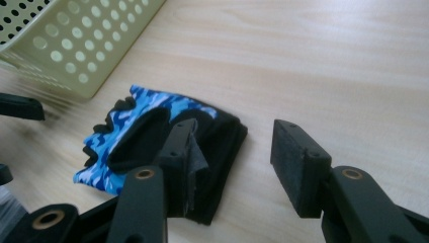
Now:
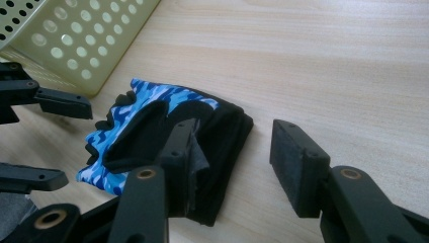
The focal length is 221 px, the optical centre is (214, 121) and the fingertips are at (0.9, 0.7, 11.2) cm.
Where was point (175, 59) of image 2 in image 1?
[172, 68]
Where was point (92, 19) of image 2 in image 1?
[92, 25]
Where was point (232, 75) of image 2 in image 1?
[227, 86]
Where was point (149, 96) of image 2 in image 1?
[149, 103]
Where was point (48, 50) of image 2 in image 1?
[47, 53]
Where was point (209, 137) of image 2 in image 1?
[208, 145]
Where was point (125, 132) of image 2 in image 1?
[126, 136]
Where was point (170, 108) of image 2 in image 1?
[172, 115]
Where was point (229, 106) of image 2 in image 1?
[226, 116]
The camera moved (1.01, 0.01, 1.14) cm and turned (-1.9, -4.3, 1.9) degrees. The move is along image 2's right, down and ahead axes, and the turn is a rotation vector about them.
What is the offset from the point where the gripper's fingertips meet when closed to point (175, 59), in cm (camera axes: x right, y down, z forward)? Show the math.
Same point in image 1: (172, 68)
Lens distortion: small
Corrected for the turn = (172, 68) rotated by (1.9, 4.3, -1.9) degrees = (187, 62)
Parallax in x = 187 - 175 = 12 px
Pixels from centre = 187 - 214 = -27 px
Depth = (focal length * move right - pixels from centre * move ahead) / parallax = (221 * 1.01 - (-27) * 1.14) / 12 = (223.21 - (-30.78)) / 12 = 253.99 / 12 = 21.2 cm
Right of the camera = (x - centre x) * depth / focal length = (175 - 214) * 21.2 / 221 = -3.7 cm
Down from the camera = (y - centre y) * depth / focal length = (59 - 121) * 21.2 / 221 = -5.9 cm
From the fingertips = (right, down, depth) - fingertips = (-3.7, -5.9, 21.2) - (0.9, 0.7, 11.2) = (-4.6, -6.6, 10.0) cm
Between the fingers? no
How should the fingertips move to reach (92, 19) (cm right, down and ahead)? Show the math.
Same point in image 1: (92, 25)
Lens distortion: small
Corrected for the turn = (92, 25) rotated by (1.9, 4.3, -1.9) degrees = (108, 24)
Parallax in x = 108 - 92 = 16 px
Pixels from centre = 108 - 214 = -106 px
Depth = (focal length * move right - pixels from centre * move ahead) / parallax = (221 * 1.01 - (-106) * 1.14) / 16 = (223.21 - (-120.84)) / 16 = 344.05 / 16 = 21.5 cm
Right of the camera ≈ -12.0 cm
Down from the camera ≈ -10.0 cm
From the fingertips = (right, down, depth) - fingertips = (-12.0, -10.0, 21.5) - (0.9, 0.7, 11.2) = (-12.9, -10.7, 10.3) cm
Between the fingers? no
